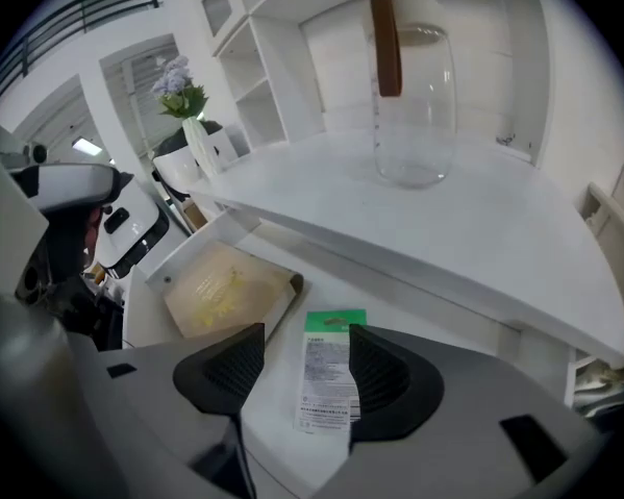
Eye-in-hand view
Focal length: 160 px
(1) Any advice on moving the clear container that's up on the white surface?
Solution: Grip gently, keep upright, don't knock it.
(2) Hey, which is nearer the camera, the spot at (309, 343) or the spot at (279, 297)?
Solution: the spot at (309, 343)
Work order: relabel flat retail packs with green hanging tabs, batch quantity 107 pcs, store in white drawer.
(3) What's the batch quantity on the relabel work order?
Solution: The batch quantity is 107 pcs.
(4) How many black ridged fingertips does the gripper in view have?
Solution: There are two black ridged fingertips.
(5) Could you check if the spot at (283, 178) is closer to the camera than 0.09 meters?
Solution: nope
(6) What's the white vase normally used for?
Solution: Holding flowers.
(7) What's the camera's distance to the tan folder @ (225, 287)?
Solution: 0.206 meters
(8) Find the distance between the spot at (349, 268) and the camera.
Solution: 0.234 meters
